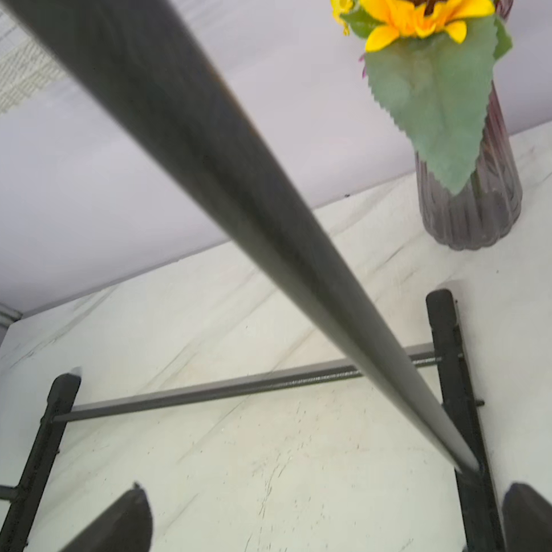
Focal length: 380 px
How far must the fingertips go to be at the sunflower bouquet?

About 0.25 m straight-line.

